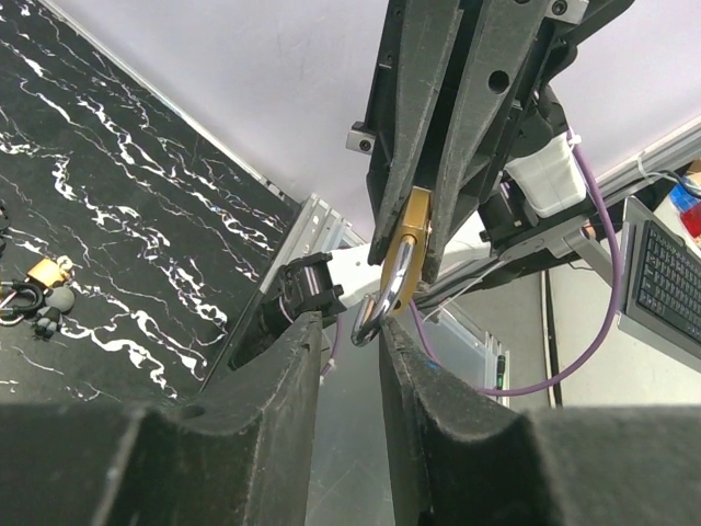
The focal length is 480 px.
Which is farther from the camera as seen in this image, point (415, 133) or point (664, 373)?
point (664, 373)

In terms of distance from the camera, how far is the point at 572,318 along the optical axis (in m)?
2.97

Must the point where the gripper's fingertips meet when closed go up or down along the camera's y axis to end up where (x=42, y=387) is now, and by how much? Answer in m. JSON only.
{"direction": "down", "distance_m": 0.102}

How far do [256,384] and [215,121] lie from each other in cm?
79.5

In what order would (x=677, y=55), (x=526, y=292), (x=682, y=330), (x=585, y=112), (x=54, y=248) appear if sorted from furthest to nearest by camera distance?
(x=526, y=292) → (x=682, y=330) → (x=585, y=112) → (x=677, y=55) → (x=54, y=248)

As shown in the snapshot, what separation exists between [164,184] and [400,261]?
0.60 m

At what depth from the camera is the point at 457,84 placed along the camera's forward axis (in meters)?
0.19

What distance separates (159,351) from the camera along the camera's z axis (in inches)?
21.85

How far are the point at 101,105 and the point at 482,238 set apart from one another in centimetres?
55.5

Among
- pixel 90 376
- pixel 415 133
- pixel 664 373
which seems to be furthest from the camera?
pixel 664 373

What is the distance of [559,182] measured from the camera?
432mm

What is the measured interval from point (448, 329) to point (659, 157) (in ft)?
1.59

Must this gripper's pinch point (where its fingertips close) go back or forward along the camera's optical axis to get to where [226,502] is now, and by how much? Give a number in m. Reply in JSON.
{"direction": "back", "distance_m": 0.093}

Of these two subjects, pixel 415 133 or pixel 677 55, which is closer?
pixel 415 133

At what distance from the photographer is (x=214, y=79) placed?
2.503ft

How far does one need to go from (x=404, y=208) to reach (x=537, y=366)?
2826mm

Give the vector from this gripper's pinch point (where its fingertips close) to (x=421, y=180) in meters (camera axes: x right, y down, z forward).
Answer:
(0.028, -0.051, 0.032)

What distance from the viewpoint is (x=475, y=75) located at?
17.9 centimetres

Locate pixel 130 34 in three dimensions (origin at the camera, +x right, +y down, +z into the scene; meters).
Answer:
(-0.344, -0.358, 0.742)

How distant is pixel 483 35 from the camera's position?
0.18 metres

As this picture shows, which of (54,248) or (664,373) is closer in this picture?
(54,248)

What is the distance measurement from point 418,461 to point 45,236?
58.8cm

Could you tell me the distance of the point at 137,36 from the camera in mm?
742

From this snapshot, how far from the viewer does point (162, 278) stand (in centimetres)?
60.4

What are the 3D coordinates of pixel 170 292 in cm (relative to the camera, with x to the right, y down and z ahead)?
(-22.8, 3.7, 60.1)

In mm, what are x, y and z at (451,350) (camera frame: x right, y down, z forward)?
(203, 174, 941)

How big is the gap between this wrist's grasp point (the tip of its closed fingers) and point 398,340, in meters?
0.04
